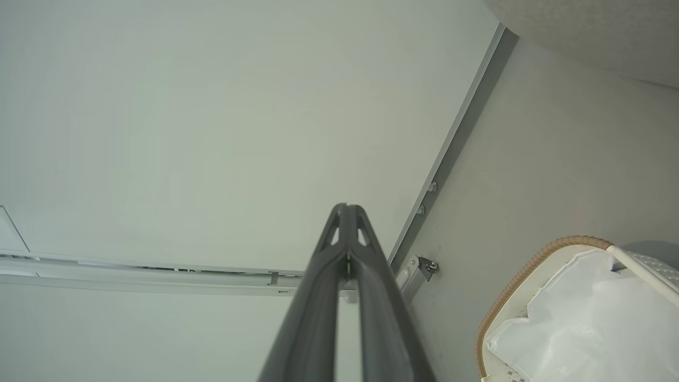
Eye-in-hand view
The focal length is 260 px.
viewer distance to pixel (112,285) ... 27 in
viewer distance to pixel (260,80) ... 22 in
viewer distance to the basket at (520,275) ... 14 in
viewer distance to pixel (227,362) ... 24 in
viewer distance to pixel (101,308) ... 25 in
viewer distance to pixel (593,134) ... 16 in
